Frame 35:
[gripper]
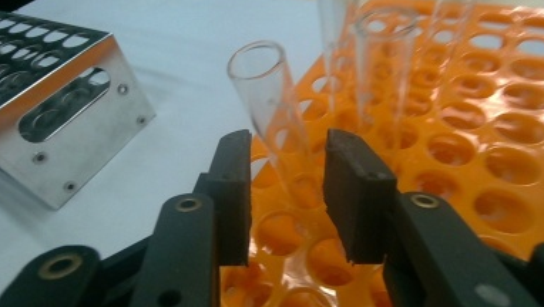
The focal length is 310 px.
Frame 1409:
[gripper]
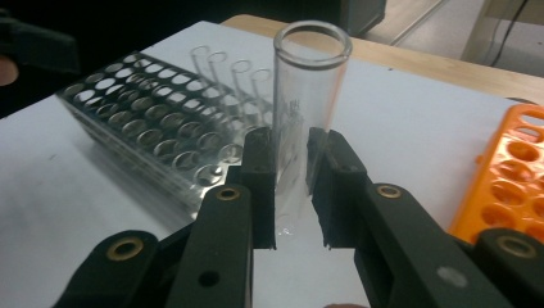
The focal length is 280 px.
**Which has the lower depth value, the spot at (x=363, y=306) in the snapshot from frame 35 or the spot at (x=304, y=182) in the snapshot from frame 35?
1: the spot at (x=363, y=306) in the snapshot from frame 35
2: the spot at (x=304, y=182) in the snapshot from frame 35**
1

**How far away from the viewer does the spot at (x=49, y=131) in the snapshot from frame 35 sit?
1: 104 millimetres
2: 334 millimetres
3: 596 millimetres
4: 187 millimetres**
4

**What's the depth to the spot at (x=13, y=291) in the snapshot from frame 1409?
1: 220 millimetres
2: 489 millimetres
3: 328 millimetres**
1

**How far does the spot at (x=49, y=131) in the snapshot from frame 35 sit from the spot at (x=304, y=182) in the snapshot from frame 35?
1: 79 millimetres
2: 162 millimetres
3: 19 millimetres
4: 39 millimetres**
2

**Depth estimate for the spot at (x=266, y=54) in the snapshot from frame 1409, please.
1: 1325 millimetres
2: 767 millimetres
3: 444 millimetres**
3

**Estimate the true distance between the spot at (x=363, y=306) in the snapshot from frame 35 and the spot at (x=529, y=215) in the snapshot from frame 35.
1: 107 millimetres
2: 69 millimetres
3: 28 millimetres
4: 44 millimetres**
2

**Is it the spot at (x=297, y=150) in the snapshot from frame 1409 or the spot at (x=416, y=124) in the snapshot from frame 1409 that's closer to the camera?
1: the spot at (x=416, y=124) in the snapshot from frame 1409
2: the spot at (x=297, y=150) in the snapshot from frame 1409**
2

